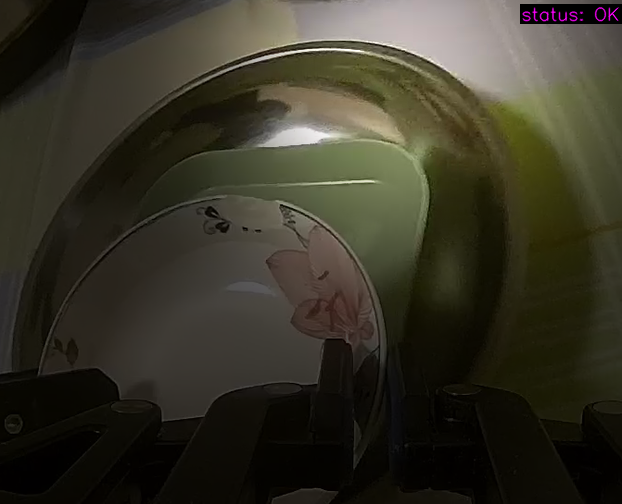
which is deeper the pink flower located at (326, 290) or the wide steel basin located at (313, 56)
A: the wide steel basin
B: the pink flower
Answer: A
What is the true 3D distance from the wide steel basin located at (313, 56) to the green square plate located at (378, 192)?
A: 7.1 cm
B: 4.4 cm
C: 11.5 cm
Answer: A
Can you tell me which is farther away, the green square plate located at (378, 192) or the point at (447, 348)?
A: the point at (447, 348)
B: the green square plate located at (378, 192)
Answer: B
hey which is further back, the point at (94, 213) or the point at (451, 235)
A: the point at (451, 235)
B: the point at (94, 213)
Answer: B
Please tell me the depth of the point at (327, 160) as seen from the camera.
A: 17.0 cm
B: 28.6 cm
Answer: B
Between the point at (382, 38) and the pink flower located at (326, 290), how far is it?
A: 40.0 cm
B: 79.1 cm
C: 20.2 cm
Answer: C
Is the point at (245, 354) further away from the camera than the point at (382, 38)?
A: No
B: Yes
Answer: A
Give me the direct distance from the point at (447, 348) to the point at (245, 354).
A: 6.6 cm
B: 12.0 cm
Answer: A
